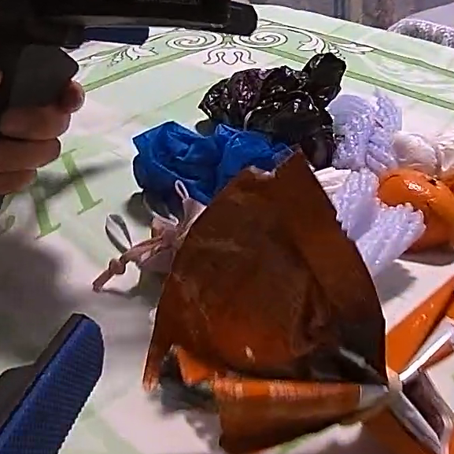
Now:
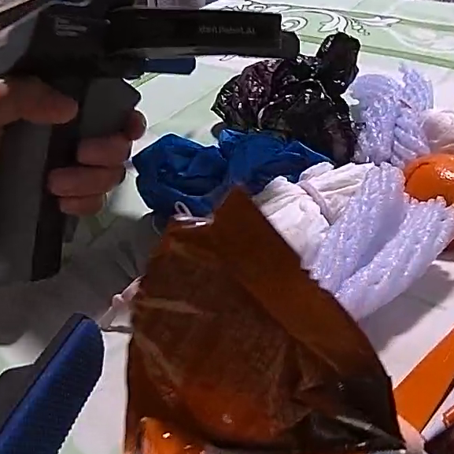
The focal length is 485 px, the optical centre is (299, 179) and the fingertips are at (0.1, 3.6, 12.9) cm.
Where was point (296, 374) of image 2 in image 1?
[310, 312]
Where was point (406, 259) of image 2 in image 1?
[378, 250]
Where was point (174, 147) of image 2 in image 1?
[175, 133]
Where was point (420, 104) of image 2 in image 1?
[391, 126]
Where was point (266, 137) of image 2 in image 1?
[254, 136]
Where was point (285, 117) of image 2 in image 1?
[273, 121]
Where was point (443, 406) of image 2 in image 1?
[414, 360]
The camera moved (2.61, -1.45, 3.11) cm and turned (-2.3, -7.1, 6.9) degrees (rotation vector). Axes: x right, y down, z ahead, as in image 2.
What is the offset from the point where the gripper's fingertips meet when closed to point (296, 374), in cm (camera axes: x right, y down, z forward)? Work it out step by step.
Same point in image 1: (310, 312)
Lens distortion: significant, but it mostly cancels in the depth
Corrected for the turn = (310, 312) rotated by (2.3, 7.1, -6.9) degrees = (385, 287)
Parallax in x = 385 - 296 = 89 px
Pixels from centre = 385 - 299 = 86 px
Depth = (focal length × move right - pixels from centre × move ahead) / parallax = (485 × 2.61 - 86 × 3.11) / 89 = (1265.85 - 267.46) / 89 = 998.39 / 89 = 11.2 cm
Right of the camera ≈ -0.1 cm
Down from the camera ≈ 4.8 cm
From the fingertips = (right, down, depth) - fingertips = (-0.1, 4.8, 11.2) - (0.1, 3.6, 12.9) = (-0.2, 1.2, -1.7) cm
Between the fingers? yes
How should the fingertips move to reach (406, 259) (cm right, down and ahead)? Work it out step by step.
Same point in image 1: (378, 250)
Lens distortion: small
Corrected for the turn = (378, 250) rotated by (2.3, 7.1, -6.9) degrees = (448, 218)
Parallax in x = 448 - 406 = 42 px
Pixels from centre = 448 - 299 = 149 px
Depth = (focal length × move right - pixels from centre × move ahead) / parallax = (485 × 2.61 - 149 × 3.11) / 42 = (1265.85 - 463.39) / 42 = 802.46 / 42 = 19.1 cm
Right of the camera = (x - centre x) × depth / focal length = (406 - 299) × 19.1 / 485 = 4.2 cm
Down from the camera = (y - centre y) × depth / focal length = (259 - 179) × 19.1 / 485 = 3.2 cm
From the fingertips = (right, down, depth) - fingertips = (4.2, 3.2, 19.1) - (0.1, 3.6, 12.9) = (4.1, -0.4, 6.2) cm
Between the fingers? no
